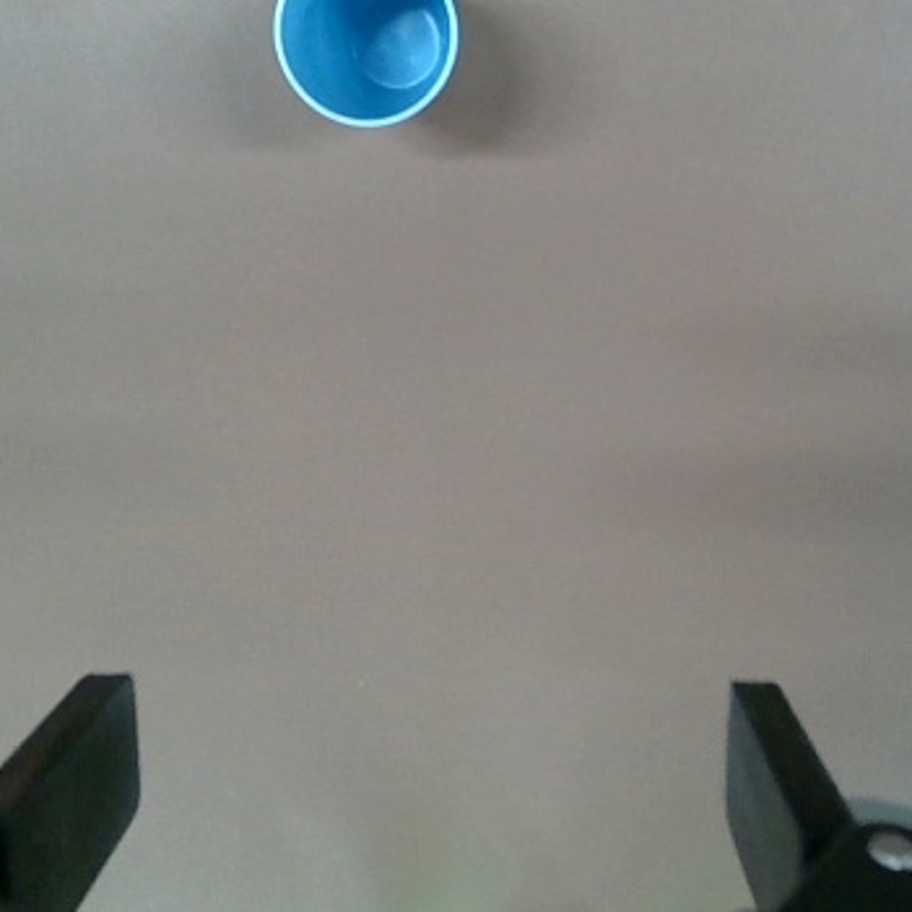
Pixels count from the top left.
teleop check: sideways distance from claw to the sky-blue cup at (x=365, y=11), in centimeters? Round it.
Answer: left by 6 centimetres
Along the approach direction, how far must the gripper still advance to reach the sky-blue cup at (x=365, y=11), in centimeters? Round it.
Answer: 38 centimetres
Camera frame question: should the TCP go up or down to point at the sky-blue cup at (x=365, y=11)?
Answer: up
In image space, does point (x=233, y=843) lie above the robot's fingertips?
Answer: no
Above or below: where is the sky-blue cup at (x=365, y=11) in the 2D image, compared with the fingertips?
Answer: above
